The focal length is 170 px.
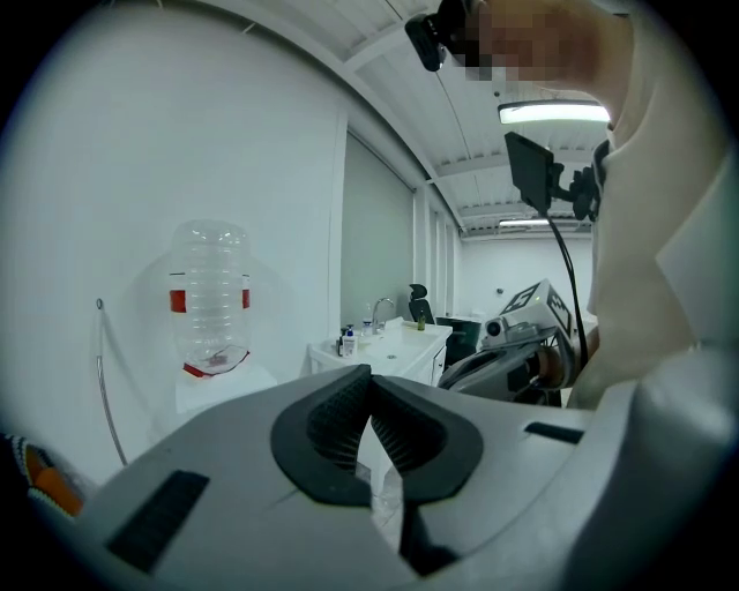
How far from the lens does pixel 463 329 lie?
7.804 ft

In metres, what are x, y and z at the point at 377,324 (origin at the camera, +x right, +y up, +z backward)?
(0.052, -0.238, -1.239)

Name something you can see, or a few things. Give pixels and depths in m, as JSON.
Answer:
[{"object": "dispenser", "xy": [221, 387], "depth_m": 0.369}]

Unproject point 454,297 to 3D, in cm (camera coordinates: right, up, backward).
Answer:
(204.2, -12.9, -397.5)

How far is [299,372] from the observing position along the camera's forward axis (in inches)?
33.49

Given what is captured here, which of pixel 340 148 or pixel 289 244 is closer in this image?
pixel 289 244

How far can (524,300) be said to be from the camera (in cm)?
16.9

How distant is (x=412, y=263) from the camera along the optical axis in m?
2.401

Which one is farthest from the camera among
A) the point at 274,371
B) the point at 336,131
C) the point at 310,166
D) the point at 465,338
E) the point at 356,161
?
the point at 465,338

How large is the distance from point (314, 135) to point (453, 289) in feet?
12.771

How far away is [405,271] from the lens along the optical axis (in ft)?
7.230

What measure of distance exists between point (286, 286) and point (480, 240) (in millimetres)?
5360

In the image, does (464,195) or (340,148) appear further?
(464,195)

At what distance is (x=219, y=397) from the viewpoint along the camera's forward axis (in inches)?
13.11

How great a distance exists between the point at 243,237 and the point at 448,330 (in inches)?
57.65

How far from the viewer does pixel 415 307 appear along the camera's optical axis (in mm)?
1871

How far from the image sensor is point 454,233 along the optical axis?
3.974 meters

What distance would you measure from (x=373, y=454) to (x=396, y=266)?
68.34 inches
